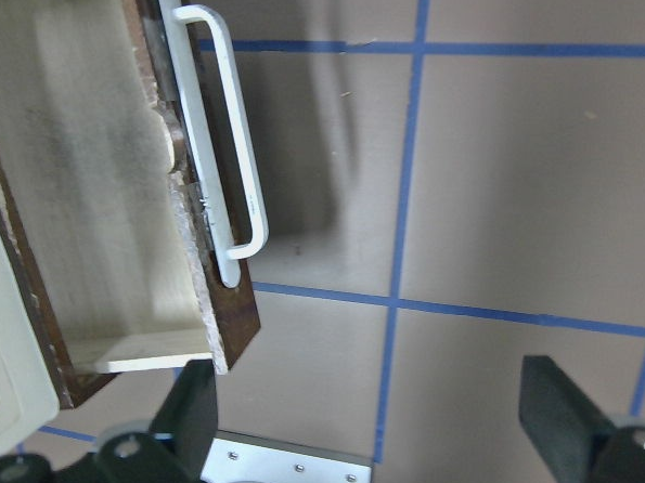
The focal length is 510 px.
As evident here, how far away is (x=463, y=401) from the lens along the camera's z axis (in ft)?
1.680

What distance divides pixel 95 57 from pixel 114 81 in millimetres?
20

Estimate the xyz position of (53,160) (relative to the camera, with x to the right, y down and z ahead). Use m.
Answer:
(-0.200, -0.060, 0.380)

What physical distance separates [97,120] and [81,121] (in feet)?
0.040

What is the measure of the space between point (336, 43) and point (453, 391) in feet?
1.162

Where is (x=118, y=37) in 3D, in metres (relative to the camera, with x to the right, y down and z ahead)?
(-0.139, -0.140, 0.350)

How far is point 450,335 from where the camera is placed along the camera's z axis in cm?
49.6

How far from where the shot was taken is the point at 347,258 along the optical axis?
0.499 meters

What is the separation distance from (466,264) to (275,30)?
27.5 centimetres

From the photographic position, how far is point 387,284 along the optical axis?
0.496 metres

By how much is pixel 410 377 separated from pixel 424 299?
0.289ft

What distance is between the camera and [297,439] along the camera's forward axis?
0.573 meters

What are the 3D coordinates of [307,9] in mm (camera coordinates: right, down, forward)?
(-13, -203, 444)

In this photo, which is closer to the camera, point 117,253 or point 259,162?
point 117,253

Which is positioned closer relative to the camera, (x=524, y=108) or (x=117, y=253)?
(x=117, y=253)

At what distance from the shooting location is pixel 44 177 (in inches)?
15.03

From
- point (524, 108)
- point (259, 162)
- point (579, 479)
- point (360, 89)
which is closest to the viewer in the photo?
point (579, 479)

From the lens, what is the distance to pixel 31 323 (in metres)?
0.336

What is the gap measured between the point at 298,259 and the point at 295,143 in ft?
0.378

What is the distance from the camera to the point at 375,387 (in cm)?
53.1

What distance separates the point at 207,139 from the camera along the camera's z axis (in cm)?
33.6

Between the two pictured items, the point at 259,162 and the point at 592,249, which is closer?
the point at 592,249

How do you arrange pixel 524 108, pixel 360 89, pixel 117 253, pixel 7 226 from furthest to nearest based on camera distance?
pixel 360 89
pixel 524 108
pixel 117 253
pixel 7 226
